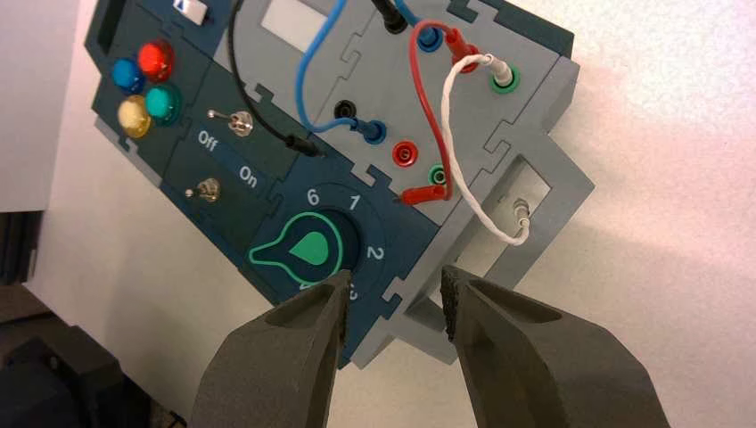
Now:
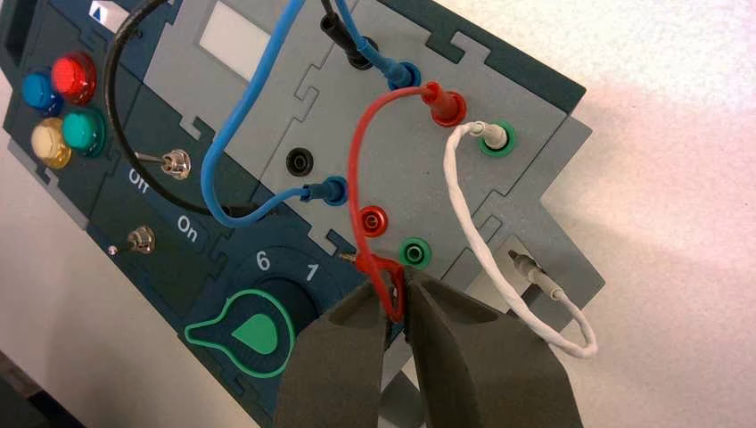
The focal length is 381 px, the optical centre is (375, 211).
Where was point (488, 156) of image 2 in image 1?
[497, 93]
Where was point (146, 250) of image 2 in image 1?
[212, 198]
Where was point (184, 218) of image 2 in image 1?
[246, 168]
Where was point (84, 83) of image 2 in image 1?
[163, 65]
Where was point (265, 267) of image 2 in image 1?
[314, 202]
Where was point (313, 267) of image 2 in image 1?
[355, 198]
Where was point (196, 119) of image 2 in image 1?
[258, 85]
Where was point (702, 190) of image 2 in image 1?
[687, 133]
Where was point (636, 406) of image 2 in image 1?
[638, 328]
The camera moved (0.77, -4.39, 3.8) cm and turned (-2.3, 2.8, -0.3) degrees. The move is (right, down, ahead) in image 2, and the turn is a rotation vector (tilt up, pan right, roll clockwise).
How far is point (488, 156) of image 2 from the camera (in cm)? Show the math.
Same point in image 1: (497, 93)
Lens distortion: small
Corrected for the turn = (497, 93) rotated by (2.3, -2.8, 0.3) degrees = (479, 78)
Parallax in y = 78 - 156 = -78 px
Pixels from centre = 78 - 211 = -133 px
Depth = (focal length * move down - pixels from centre * move ahead) / parallax = (381 * (-4.39) - (-133) * 3.8) / (-78) = (-1672.59 - (-505.4)) / (-78) = -1167.19 / (-78) = 15.0 cm
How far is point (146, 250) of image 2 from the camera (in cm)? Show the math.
Same point in image 1: (212, 198)
Lens distortion: small
Corrected for the turn = (212, 198) rotated by (2.3, -2.8, 0.3) degrees = (189, 181)
Parallax in y = 181 - 250 = -69 px
Pixels from centre = 181 - 211 = -30 px
Depth = (focal length * move down - pixels from centre * move ahead) / parallax = (381 * (-4.39) - (-30) * 3.8) / (-69) = (-1672.59 - (-114)) / (-69) = -1558.59 / (-69) = 22.6 cm
